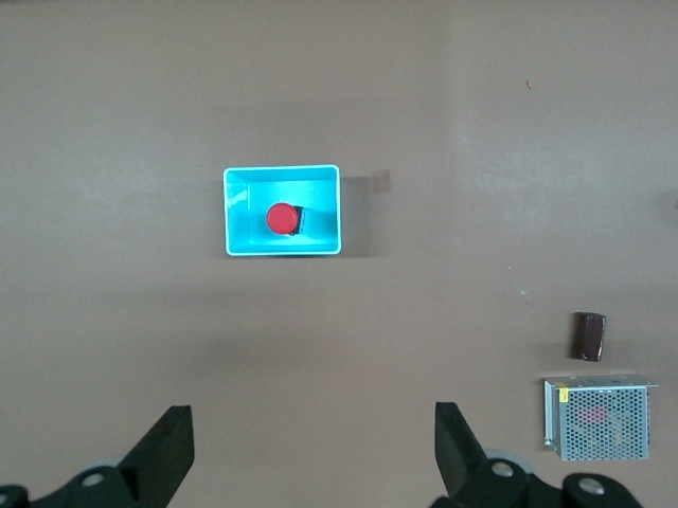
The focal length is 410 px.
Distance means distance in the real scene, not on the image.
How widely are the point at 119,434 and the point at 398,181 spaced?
567mm

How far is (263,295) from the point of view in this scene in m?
0.586

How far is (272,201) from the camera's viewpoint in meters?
0.575

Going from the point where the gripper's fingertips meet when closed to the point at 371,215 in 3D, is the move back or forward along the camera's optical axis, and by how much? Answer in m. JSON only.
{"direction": "forward", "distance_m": 0.399}

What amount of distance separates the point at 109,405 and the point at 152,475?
608 millimetres

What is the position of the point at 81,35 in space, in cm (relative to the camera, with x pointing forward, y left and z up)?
(56.9, 36.5, 31.2)

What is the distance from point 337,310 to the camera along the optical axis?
57.9cm

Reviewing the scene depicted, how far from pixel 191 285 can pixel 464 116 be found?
1.460 ft

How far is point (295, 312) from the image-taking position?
584mm

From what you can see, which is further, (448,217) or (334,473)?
(334,473)

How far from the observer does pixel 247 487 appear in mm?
616

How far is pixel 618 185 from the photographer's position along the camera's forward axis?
533 millimetres

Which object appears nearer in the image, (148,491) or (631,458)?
(148,491)

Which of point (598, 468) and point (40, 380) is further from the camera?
point (40, 380)

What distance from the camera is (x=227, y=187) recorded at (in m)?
0.506

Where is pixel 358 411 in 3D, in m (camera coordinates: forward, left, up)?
(0.590, -0.023, -0.220)

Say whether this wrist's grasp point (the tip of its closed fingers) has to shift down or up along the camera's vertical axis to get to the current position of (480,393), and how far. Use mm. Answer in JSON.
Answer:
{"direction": "down", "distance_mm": 127}

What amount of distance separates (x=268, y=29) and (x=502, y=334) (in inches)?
20.62

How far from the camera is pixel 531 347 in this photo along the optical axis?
0.562 metres

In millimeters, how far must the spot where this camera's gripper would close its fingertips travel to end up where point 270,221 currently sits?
359

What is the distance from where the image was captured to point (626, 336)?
55.0 centimetres

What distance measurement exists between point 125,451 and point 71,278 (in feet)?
0.905

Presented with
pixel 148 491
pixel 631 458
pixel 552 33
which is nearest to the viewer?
pixel 148 491

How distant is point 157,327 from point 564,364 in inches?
22.87

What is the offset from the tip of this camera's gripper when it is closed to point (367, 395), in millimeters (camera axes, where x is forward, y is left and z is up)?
(423, -46, -134)

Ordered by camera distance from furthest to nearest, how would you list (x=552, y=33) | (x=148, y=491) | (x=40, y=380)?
(x=40, y=380) > (x=552, y=33) > (x=148, y=491)

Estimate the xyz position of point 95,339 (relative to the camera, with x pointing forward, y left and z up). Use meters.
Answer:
(0.613, 0.371, -0.121)
